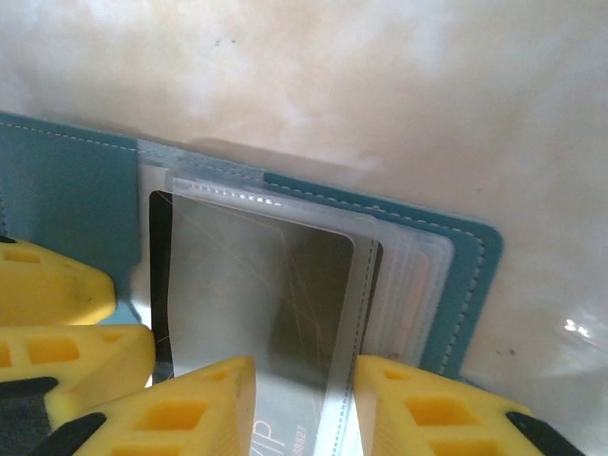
Of pixel (487, 24) and pixel (436, 354), the lower depth value goes to pixel (487, 24).
Out of pixel (304, 388) and pixel (603, 133), closest to the camera is pixel (603, 133).
Between pixel (66, 89) and pixel (488, 254), the distance is 130 mm.
Between pixel (184, 17) and pixel (66, 89), the one that lies farther from the camera is pixel (66, 89).
The distance of pixel (487, 24) from pixel (184, 17) is about 71 mm.
